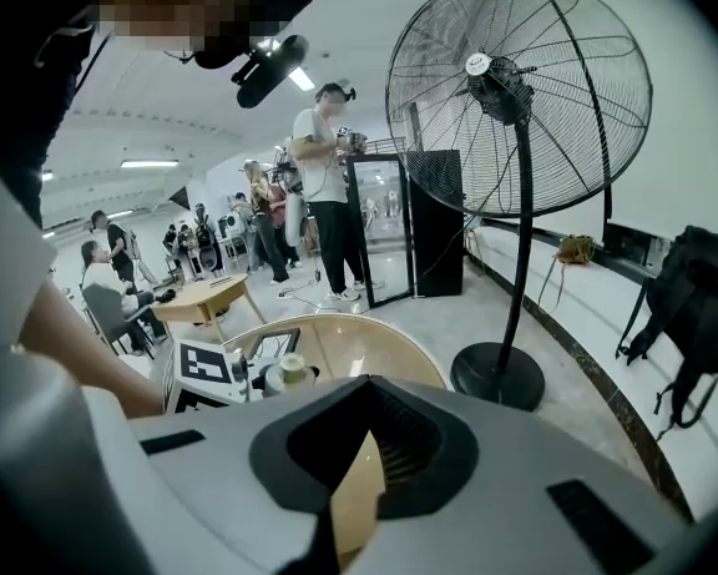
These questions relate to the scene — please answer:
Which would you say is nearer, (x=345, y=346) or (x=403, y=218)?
(x=345, y=346)

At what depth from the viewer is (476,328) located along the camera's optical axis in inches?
40.25

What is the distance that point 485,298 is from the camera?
4.225ft

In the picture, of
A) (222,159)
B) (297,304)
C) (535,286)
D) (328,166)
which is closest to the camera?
(535,286)

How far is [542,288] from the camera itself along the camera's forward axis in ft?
2.722

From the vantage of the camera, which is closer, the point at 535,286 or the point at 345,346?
the point at 345,346

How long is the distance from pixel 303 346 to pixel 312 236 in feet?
11.607

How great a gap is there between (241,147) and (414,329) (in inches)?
207.34

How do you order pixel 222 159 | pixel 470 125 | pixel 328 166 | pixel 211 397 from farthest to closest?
pixel 222 159 > pixel 328 166 > pixel 470 125 > pixel 211 397

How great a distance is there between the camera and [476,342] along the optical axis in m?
0.921

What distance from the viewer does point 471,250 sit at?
1978 mm

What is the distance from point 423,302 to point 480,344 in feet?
1.968

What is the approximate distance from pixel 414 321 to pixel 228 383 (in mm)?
1175

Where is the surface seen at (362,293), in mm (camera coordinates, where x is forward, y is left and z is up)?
(1710, -28, -56)

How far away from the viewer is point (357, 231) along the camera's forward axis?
1216mm

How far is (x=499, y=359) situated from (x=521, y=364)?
6.41 inches

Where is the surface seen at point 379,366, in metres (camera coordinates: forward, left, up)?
(0.409, -0.046, -0.180)

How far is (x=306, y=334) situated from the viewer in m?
0.499

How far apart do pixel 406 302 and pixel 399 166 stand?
99.4cm

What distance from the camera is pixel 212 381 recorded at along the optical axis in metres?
0.150

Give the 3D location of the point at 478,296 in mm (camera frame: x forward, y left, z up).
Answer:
(1335, -947, -73)

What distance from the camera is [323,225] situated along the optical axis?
134.6 cm

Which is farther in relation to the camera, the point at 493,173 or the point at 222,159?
the point at 222,159
